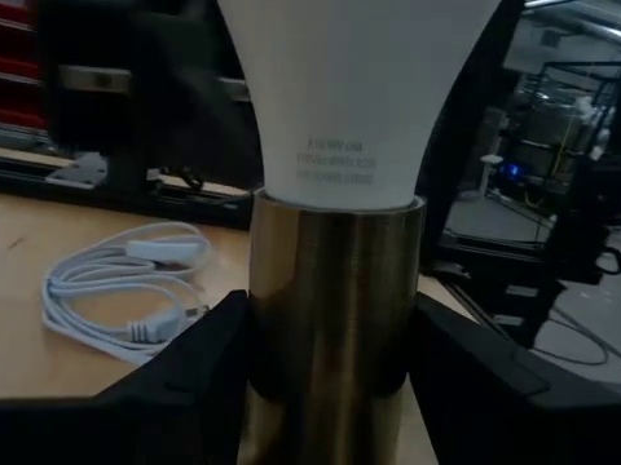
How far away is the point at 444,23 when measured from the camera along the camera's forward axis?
0.068 metres

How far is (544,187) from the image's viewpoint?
3985mm

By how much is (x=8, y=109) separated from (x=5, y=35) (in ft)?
1.470

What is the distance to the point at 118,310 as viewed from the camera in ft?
0.936

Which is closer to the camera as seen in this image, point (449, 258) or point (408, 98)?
point (408, 98)

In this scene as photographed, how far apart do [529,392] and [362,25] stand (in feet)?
0.196

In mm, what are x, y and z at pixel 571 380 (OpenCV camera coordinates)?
(39, 22, 64)

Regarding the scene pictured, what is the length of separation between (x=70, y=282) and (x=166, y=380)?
0.926 ft

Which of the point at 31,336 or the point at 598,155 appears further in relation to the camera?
the point at 598,155

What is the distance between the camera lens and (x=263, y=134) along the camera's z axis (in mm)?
81

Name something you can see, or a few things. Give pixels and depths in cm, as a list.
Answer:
- brass socket tube [259,328]: 8.7 cm

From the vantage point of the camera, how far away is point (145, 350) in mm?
250

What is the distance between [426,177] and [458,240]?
0.381 feet

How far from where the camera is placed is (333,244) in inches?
2.99

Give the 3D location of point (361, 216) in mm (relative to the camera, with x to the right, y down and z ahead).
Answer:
(9, -3, 76)

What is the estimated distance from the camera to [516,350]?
0.239 feet

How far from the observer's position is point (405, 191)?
82 mm

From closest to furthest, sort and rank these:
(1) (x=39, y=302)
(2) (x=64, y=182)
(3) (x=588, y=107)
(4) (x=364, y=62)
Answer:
(4) (x=364, y=62) < (1) (x=39, y=302) < (2) (x=64, y=182) < (3) (x=588, y=107)
